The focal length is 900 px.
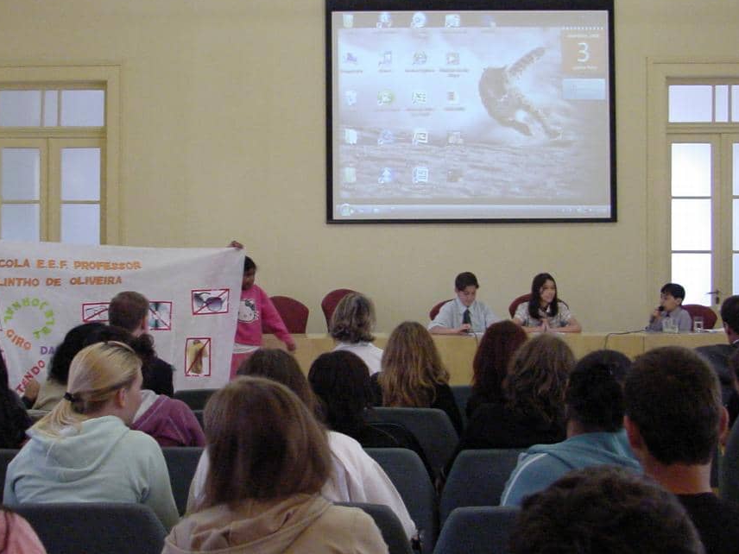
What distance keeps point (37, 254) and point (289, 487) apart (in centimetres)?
464

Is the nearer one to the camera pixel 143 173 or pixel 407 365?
pixel 407 365

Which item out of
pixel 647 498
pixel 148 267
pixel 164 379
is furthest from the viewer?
pixel 148 267

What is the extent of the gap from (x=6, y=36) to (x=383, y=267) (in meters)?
3.95

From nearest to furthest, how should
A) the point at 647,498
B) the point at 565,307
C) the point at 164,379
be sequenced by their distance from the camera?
the point at 647,498, the point at 164,379, the point at 565,307

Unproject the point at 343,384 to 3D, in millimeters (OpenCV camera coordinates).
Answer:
(-80, 326, 2748)

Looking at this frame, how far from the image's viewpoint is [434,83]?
26.2 ft

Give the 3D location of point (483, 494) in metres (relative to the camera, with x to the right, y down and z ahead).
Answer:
(0.34, 0.65, 2.70)

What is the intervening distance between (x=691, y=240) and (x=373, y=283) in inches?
116

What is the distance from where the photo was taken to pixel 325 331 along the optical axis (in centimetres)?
809

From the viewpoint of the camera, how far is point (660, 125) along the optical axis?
320 inches

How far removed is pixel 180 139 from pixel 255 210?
926 millimetres

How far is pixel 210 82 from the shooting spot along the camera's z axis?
26.4 feet

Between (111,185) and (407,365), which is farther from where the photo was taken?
(111,185)

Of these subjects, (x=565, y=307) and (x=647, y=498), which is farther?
(x=565, y=307)

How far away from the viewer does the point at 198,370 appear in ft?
19.0

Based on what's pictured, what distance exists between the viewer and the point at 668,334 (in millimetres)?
6485

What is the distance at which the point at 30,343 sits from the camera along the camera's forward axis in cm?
547

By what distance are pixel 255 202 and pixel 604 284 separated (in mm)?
3200

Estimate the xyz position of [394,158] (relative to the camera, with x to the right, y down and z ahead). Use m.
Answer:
(0.22, -1.05, 7.96)

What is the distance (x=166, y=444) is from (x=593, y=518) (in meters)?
2.25

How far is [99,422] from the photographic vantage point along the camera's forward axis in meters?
2.25

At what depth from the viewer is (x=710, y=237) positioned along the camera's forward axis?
835cm
